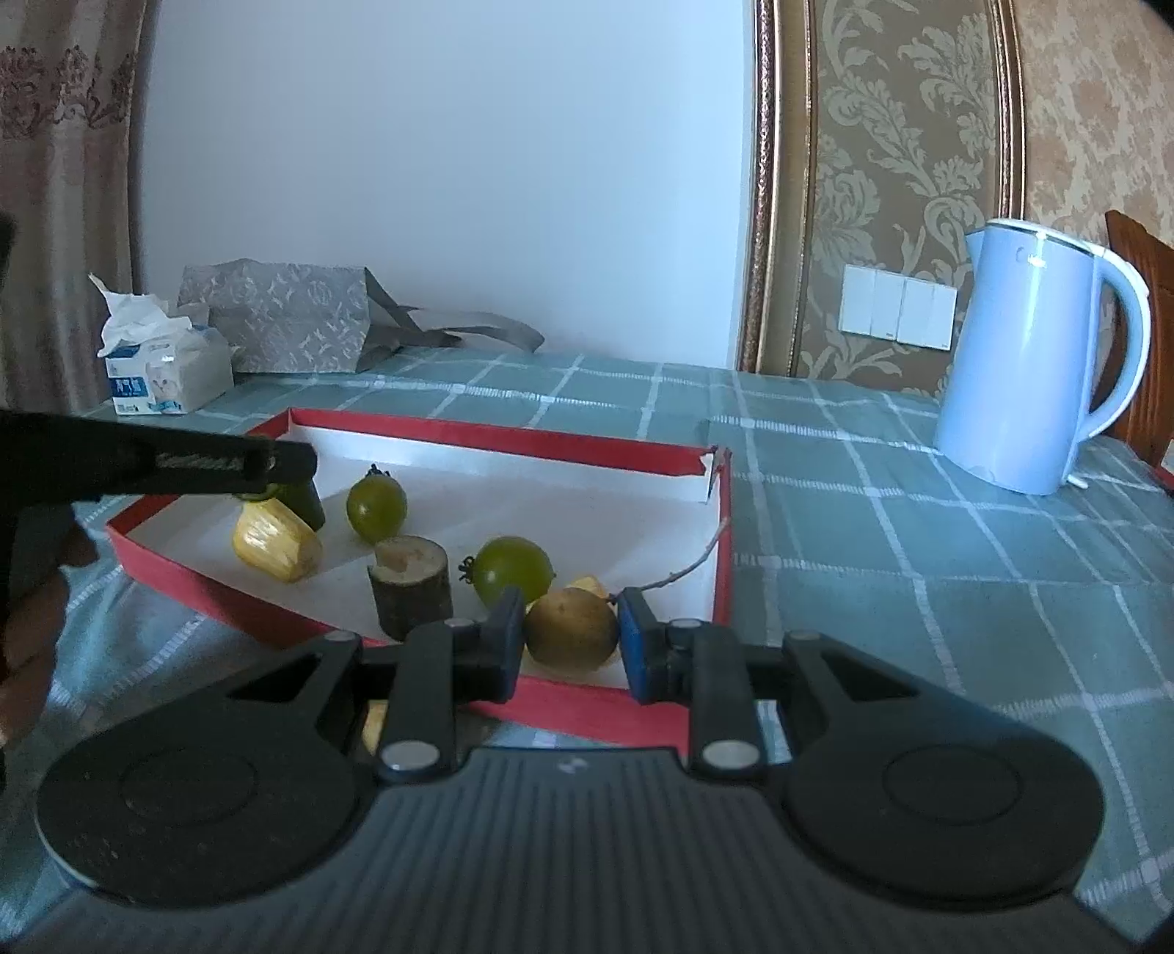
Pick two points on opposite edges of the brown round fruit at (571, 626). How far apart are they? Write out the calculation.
Real size ≈ 2.0 cm
Edge pixels: (561, 670), (581, 589)
Size in the image = √((581 - 561)² + (670 - 589)²) = 83 px
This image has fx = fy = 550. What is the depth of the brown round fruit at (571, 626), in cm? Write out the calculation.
Depth = focal length × real size / size in the image = 550 × 2.0 / 83 = 13.3 cm
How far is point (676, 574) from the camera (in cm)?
26.8
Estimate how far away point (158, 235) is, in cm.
86.7
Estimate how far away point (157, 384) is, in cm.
44.4
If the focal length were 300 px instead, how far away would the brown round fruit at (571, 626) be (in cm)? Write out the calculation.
Depth = focal length × real size / size in the image = 300 × 2.0 / 83 = 7.2 cm
